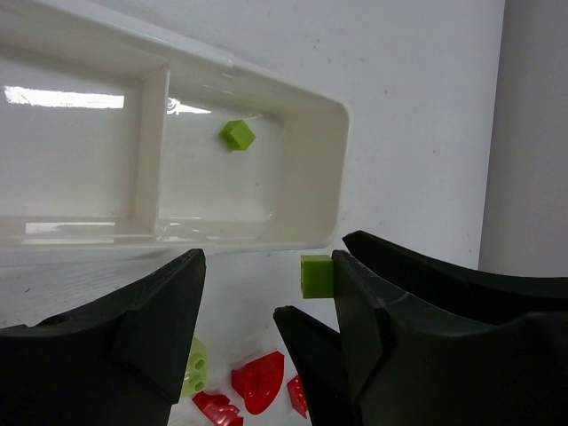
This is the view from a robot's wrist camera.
Input: For the point at 272,169 and the point at 143,263, which is farther from the camera?
Output: The point at 272,169
Input: is the point at 61,170 more distant from the lens than the point at 443,128
True or false?
Output: False
Input: Pick the farther one: the point at 202,175 or the point at 284,351.
Output: The point at 284,351
